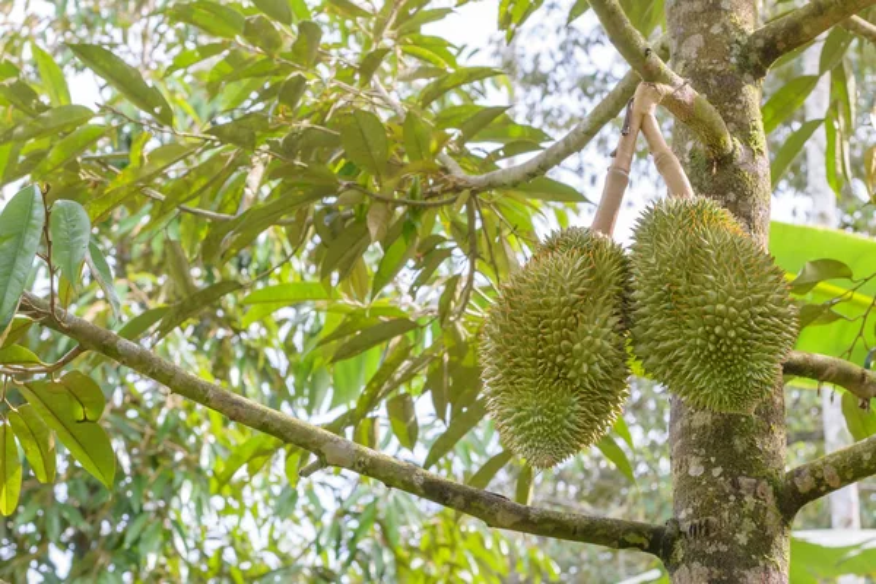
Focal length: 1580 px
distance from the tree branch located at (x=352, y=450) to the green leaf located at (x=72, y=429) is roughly 0.3 m
